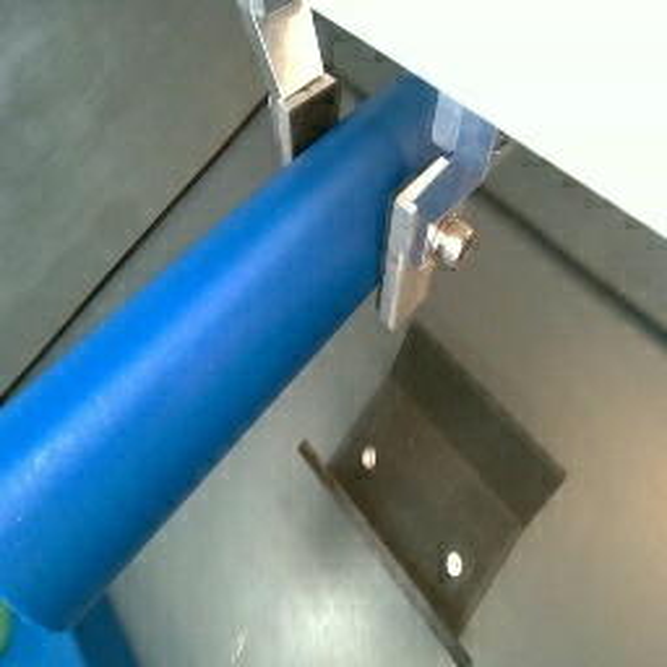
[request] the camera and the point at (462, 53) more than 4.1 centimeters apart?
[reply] yes
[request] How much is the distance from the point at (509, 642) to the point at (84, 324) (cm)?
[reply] 39.9 centimeters
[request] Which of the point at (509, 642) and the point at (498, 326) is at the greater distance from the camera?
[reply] the point at (498, 326)
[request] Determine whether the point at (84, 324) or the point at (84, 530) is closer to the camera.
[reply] That would be the point at (84, 530).
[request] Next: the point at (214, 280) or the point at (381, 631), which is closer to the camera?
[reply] That would be the point at (214, 280).
